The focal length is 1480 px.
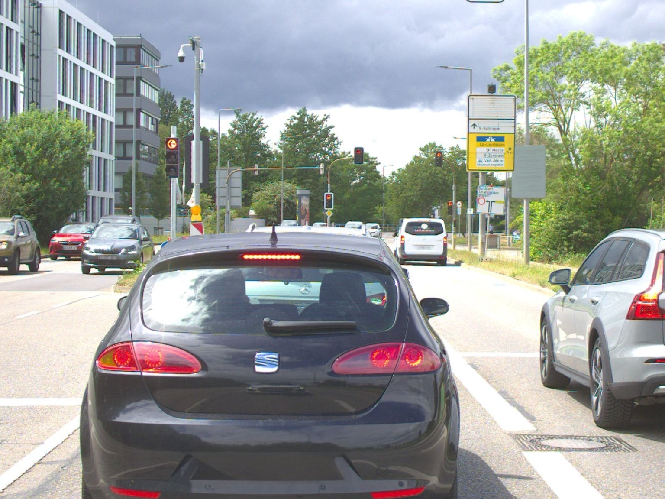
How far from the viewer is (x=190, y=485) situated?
247 inches

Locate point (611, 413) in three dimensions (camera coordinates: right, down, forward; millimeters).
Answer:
(2060, 1206, 10950)

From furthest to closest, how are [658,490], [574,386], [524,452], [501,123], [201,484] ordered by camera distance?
[501,123]
[574,386]
[524,452]
[658,490]
[201,484]

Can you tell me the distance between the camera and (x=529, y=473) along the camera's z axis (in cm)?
904

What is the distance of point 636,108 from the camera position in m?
78.9

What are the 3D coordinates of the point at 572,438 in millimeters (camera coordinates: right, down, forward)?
(1706, 1333, 10528)

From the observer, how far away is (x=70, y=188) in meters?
60.4

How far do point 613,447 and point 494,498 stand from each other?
2129 millimetres

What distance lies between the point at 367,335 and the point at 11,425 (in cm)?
511

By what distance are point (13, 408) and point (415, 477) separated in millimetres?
6412

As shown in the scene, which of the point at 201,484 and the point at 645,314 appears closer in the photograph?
the point at 201,484

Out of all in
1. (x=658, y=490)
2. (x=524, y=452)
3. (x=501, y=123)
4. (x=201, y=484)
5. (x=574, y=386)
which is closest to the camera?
(x=201, y=484)

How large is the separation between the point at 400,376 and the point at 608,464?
353cm

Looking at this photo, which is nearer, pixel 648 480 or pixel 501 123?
pixel 648 480

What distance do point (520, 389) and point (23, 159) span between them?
48457 millimetres

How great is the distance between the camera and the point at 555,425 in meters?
11.2

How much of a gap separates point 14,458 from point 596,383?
15.4 feet

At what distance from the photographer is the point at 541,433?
1078 centimetres

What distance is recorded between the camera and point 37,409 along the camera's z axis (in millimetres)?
11968

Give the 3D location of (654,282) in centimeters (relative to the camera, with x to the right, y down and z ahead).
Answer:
(226, 23, 1040)

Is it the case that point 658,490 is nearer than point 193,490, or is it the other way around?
point 193,490

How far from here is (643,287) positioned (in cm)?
1067

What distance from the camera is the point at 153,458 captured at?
6331mm
